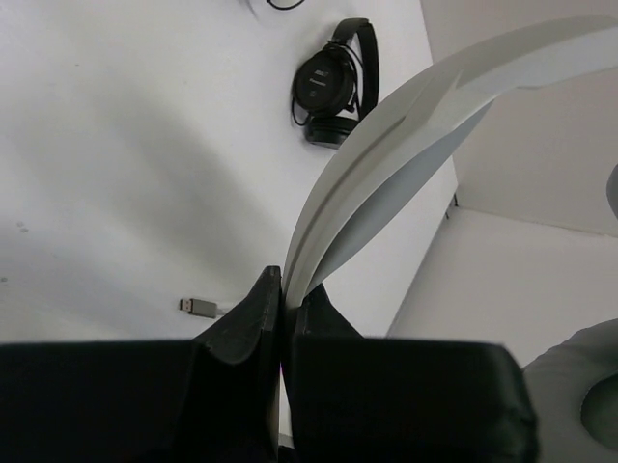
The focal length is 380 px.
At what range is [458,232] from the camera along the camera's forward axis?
1021mm

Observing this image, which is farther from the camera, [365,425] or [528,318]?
[528,318]

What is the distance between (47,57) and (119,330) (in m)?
0.233

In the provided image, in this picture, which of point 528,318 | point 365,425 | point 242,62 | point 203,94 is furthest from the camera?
point 528,318

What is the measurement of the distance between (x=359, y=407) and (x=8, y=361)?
0.105ft

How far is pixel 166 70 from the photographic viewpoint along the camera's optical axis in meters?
0.329

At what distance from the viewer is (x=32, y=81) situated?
0.259 m

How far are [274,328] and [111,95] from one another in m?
0.288

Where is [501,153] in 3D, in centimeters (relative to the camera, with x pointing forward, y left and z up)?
(80.8, -41.3, 17.4)

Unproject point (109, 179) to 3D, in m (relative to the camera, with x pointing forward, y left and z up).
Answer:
(0.314, 0.166, 0.046)

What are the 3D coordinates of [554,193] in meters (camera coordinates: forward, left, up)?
(0.819, -0.536, 0.091)

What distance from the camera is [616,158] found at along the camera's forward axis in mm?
666

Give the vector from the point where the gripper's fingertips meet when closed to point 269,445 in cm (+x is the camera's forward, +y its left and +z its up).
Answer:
(-6.4, 0.3, -3.1)

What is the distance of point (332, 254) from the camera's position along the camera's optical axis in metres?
0.103

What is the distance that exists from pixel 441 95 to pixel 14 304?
0.333m

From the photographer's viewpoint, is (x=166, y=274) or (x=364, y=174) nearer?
(x=364, y=174)

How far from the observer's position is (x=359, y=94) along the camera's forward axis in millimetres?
554

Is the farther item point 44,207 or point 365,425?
point 44,207

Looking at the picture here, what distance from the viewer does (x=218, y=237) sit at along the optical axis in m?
0.419

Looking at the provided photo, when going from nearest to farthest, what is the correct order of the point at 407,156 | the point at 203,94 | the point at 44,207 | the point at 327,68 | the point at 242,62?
1. the point at 407,156
2. the point at 44,207
3. the point at 203,94
4. the point at 242,62
5. the point at 327,68

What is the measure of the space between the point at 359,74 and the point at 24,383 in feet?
1.870

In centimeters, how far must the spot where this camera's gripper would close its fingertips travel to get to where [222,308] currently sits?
32.1

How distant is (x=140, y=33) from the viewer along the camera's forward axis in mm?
305

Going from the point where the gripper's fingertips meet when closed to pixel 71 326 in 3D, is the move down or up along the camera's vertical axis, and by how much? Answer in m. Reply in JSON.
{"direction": "down", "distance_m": 0.061}

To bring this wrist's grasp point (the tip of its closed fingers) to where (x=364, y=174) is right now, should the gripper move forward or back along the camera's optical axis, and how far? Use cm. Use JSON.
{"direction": "back", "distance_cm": 6.3}

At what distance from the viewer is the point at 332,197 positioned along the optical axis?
0.091 m

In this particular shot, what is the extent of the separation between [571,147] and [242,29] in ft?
2.111
